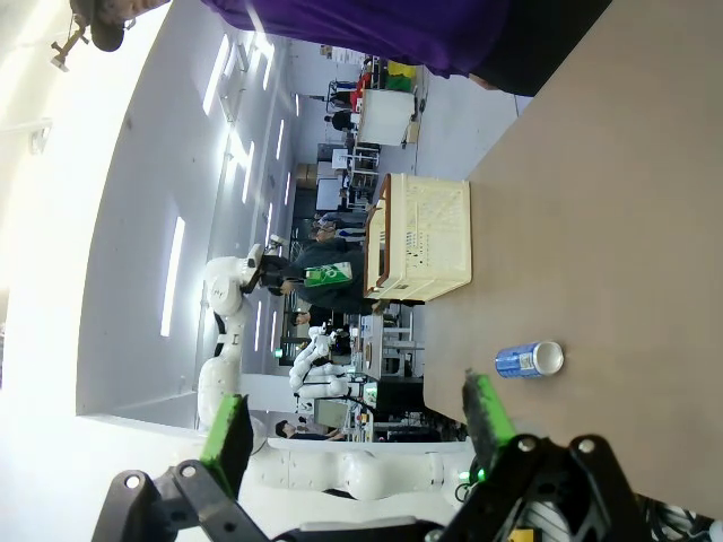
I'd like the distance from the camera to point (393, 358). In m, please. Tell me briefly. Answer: Looks like 3.38 metres.
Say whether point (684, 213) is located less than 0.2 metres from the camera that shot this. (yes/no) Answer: No.
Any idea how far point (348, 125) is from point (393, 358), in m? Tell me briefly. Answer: It's about 3.19 metres.
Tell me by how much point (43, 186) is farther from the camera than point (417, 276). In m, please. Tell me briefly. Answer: Looks like 0.95 metres.
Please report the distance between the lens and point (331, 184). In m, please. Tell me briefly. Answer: About 5.05 metres from the camera.
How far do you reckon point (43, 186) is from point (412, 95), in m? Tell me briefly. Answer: Estimated: 3.96 metres.
